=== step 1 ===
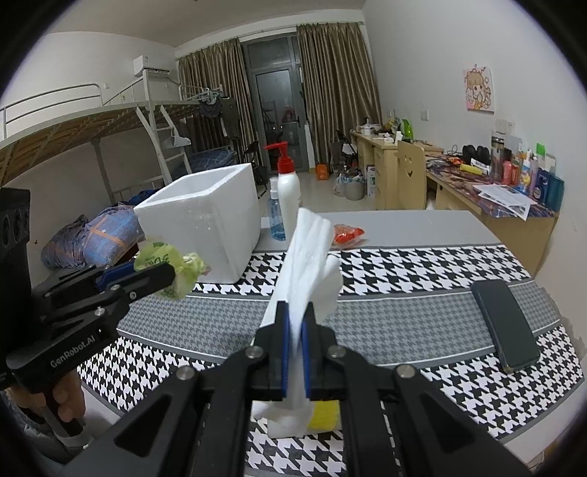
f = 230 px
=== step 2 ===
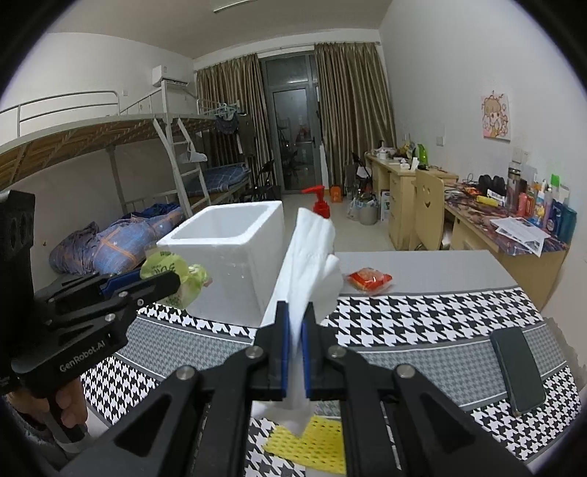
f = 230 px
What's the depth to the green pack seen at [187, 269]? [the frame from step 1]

The green pack seen at [187, 269] lies at roughly 160 mm from the camera.

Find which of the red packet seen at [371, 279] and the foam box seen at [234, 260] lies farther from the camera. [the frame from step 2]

In terms of distance to the camera, between the red packet seen at [371, 279] and the foam box seen at [234, 260] the larger belongs to the red packet.

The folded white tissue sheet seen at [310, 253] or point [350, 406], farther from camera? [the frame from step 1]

Of the folded white tissue sheet seen at [310, 253] and point [350, 406], the camera is farther from the folded white tissue sheet seen at [310, 253].

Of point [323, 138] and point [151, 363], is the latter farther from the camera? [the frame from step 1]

No.

